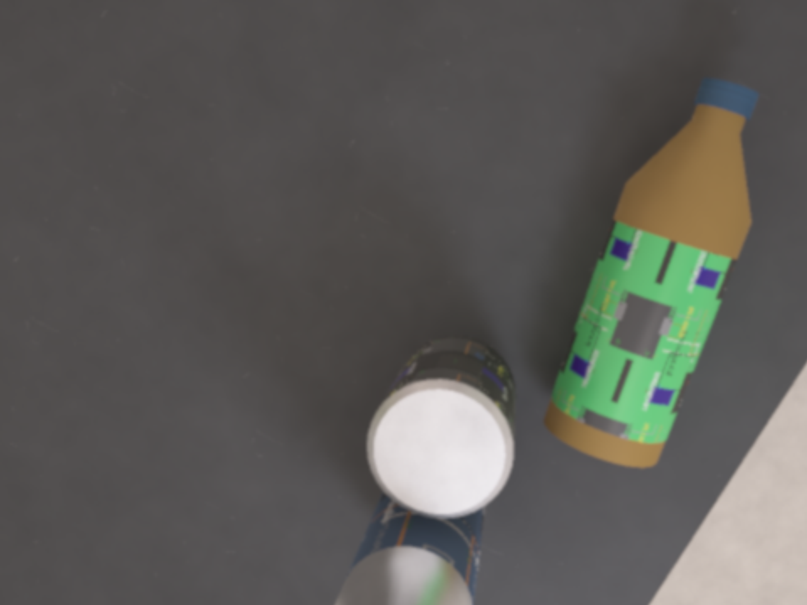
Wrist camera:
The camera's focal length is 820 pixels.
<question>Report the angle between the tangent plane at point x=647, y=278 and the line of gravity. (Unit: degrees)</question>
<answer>70</answer>
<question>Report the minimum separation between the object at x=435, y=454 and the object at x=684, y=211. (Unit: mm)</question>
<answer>17</answer>
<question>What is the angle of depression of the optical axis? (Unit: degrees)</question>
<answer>77</answer>
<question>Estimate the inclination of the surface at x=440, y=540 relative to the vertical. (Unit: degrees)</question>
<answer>0</answer>
